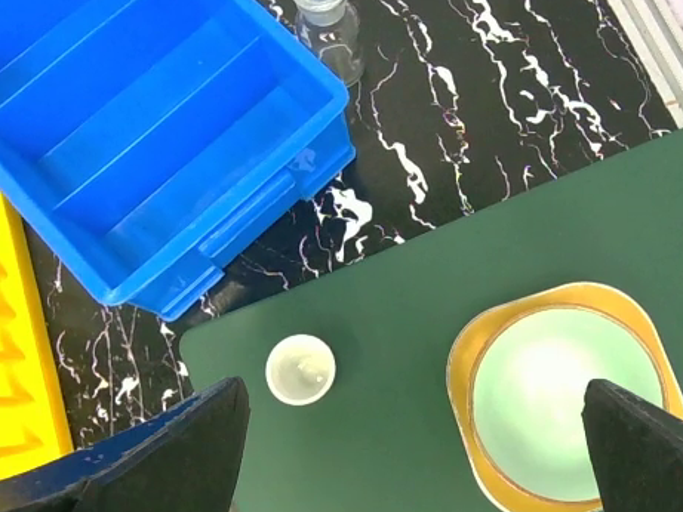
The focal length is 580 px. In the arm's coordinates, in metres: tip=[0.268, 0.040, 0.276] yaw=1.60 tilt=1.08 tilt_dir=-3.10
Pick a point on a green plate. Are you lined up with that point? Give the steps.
Green plate: pixel (563, 392)
Where the gripper would land, going straight down: (431, 423)
Error right in the picture ~ 0.081 m
Error up in the picture ~ 0.016 m
Picture right, in the arm's axes = (cos(yaw), sin(yaw)) = (cos(1.60), sin(1.60)) = (-0.029, 1.000)
Picture up, in the arm's axes = (-sin(yaw), cos(yaw)) = (-1.000, -0.029)
Move = error right * picture right + error up * picture up = 0.081 * (-0.029, 1.000) + 0.016 * (-1.000, -0.029) = (-0.018, 0.081) m
New position = tip + move = (0.268, 0.040) + (-0.018, 0.081) = (0.250, 0.121) m
Length of the move = sqrt((-0.018)**2 + 0.081**2) = 0.083 m
Lined up (within 0.02 m)? 0.083 >= 0.02, so no
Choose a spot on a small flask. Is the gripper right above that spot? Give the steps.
Small flask: pixel (323, 2)
Where the gripper would land, going straight down: (431, 423)
Error right in the picture ~ -0.064 m
Error up in the picture ~ 0.267 m
Picture right, in the arm's axes = (cos(yaw), sin(yaw)) = (cos(1.60), sin(1.60)) = (-0.029, 1.000)
Picture up, in the arm's axes = (-sin(yaw), cos(yaw)) = (-1.000, -0.029)
Move = error right * picture right + error up * picture up = -0.064 * (-0.029, 1.000) + 0.267 * (-1.000, -0.029) = (-0.265, -0.072) m
New position = tip + move = (0.268, 0.040) + (-0.265, -0.072) = (0.003, -0.032) m
Length of the move = sqrt((-0.265)**2 + (-0.072)**2) = 0.275 m
Lined up (within 0.02 m)? 0.275 >= 0.02, so no
